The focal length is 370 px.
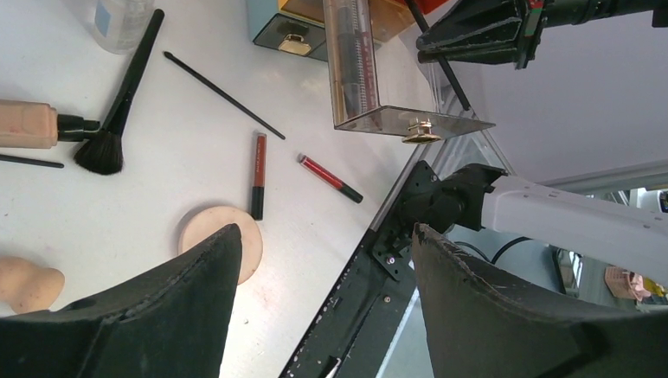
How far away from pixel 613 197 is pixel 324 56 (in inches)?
43.64

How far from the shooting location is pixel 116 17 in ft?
1.036

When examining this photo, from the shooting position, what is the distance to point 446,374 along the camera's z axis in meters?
0.106

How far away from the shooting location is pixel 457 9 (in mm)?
318

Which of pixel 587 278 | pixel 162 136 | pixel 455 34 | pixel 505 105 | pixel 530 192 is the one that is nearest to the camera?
pixel 455 34

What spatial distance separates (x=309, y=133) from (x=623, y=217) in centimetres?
35.9

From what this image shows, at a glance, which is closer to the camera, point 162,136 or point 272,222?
point 162,136

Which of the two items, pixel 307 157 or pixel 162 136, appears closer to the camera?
pixel 162 136

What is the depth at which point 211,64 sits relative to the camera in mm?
429

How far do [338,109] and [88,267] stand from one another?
262 mm

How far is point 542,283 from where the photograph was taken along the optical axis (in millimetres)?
790

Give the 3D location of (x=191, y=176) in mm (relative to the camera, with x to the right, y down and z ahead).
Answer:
(-151, -13, 392)

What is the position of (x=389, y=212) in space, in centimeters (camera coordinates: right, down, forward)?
(8.2, 3.4, 55.1)

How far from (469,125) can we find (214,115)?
27.5 centimetres

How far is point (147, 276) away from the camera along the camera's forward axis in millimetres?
93

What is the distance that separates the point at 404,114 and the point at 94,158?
27.8 cm

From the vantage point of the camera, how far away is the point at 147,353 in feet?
0.237

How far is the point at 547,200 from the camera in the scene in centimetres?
40.7

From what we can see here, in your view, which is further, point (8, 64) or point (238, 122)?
point (238, 122)

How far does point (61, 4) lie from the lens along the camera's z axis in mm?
347

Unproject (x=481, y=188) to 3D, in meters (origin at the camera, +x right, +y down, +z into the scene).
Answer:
(0.175, -0.001, 0.444)

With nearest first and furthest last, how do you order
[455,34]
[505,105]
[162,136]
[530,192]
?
[455,34] → [162,136] → [530,192] → [505,105]

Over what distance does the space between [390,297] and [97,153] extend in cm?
39.7
